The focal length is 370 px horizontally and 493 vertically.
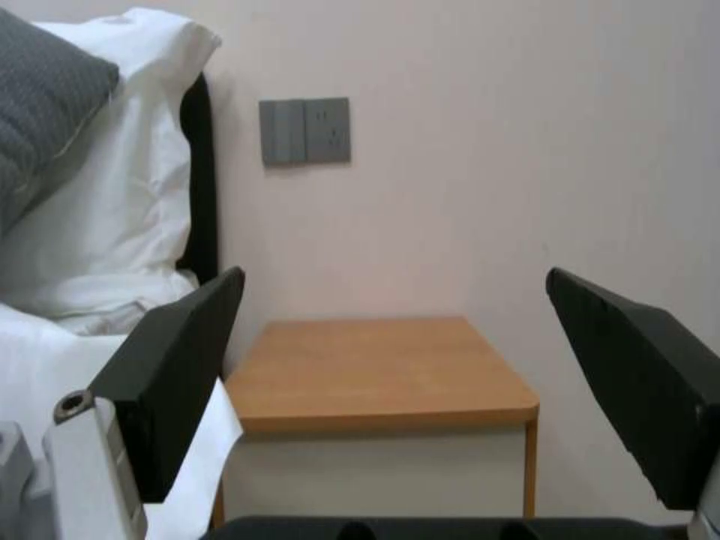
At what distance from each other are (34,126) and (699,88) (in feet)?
3.513

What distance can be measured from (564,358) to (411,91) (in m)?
0.515

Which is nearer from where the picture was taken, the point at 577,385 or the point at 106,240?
the point at 106,240

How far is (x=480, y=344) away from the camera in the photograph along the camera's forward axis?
0.575m

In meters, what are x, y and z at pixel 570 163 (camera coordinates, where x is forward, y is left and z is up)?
(0.716, -0.411, 0.156)

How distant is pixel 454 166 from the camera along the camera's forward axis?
712 millimetres

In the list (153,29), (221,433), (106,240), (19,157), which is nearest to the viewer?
(221,433)

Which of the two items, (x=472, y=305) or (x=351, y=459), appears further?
(x=472, y=305)

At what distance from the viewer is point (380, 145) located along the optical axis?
70.5cm

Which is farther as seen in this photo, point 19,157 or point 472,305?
point 472,305

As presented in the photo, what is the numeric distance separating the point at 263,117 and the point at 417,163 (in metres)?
0.299

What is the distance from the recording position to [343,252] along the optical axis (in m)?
0.724

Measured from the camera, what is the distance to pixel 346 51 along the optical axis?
684 millimetres

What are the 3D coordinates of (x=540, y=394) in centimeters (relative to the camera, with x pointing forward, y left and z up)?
(76.3, -37.5, -19.6)

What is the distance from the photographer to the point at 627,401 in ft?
0.290

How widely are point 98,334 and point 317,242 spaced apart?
0.403m

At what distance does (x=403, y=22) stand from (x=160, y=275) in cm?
53.3

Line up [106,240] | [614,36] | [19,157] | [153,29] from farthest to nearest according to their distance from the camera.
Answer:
[614,36]
[153,29]
[106,240]
[19,157]

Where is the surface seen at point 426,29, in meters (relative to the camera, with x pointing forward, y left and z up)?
(0.684, -0.122, 0.338)

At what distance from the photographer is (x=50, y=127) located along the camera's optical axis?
0.417 m

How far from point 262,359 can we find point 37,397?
399mm

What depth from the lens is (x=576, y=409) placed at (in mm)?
768

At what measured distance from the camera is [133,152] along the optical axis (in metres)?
0.523
